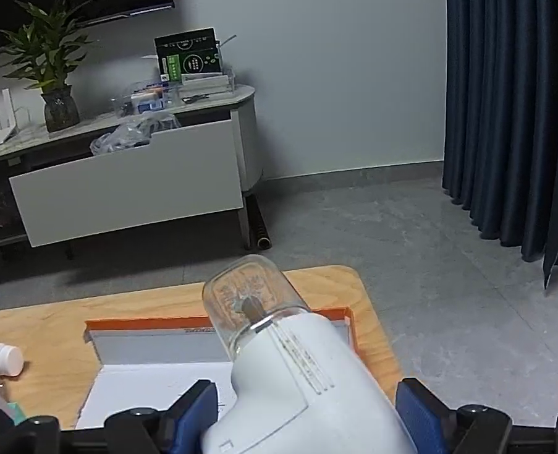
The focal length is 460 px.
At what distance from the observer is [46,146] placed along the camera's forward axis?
1.146m

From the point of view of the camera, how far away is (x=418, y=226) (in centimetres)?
141.1

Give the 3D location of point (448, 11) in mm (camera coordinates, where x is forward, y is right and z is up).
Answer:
(1332, 537, 723)

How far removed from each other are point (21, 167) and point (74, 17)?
47.7 centimetres

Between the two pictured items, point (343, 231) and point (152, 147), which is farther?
point (343, 231)

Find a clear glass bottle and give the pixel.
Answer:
(246,303)

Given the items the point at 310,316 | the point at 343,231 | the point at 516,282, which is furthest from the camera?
the point at 343,231

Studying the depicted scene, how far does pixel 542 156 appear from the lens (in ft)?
3.365

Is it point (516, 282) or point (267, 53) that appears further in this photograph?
point (267, 53)

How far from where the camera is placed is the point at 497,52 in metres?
1.098

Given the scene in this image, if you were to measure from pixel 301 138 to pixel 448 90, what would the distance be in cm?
54.1

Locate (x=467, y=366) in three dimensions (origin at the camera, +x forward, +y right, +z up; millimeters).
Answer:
(845, 379, -275)

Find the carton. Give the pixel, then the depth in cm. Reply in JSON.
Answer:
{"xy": [154, 328], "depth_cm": 36.5}

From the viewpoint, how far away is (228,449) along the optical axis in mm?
100

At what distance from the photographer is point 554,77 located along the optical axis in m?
0.943

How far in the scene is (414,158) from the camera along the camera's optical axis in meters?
1.703

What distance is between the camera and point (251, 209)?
4.969 ft

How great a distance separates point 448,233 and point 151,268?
901 mm

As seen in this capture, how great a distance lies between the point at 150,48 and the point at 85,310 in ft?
3.845
